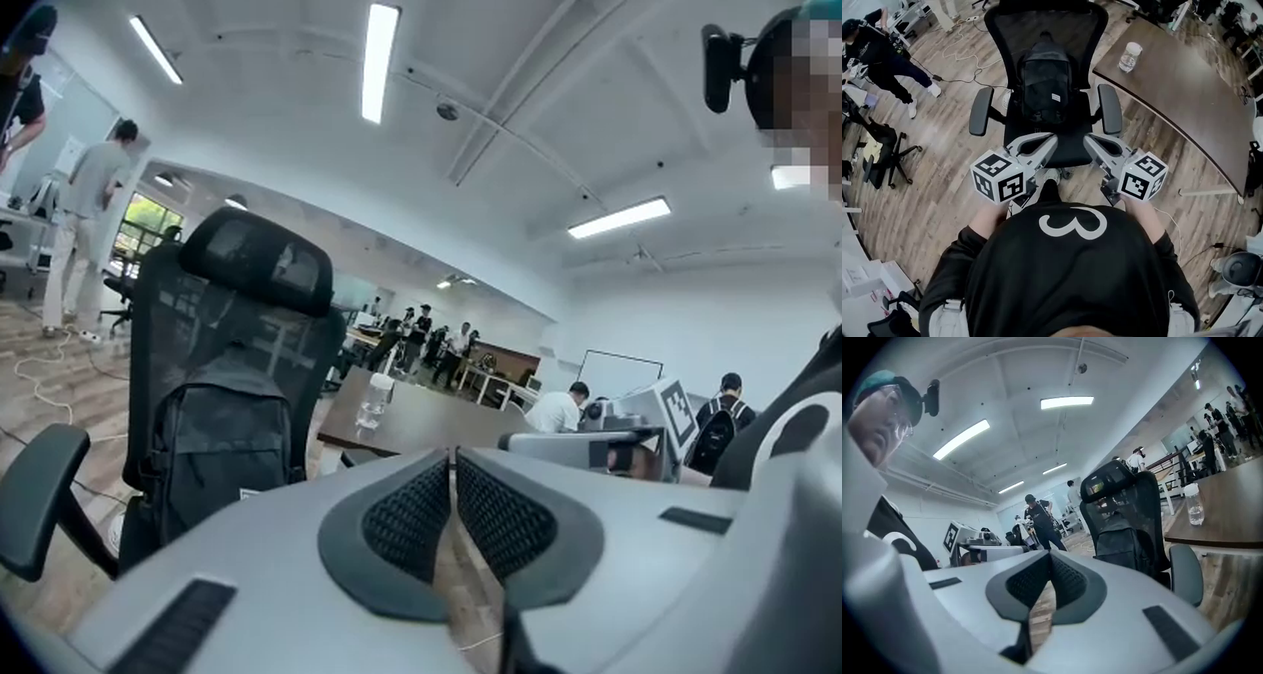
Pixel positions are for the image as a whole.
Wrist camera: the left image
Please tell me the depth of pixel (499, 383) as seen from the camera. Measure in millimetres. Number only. 4601
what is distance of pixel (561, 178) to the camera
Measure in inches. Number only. 87
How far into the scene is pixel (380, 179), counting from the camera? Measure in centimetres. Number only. 297
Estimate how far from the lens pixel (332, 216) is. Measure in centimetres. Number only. 302
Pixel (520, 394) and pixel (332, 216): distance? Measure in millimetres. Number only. 4094
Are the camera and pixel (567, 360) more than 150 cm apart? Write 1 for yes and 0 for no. 1
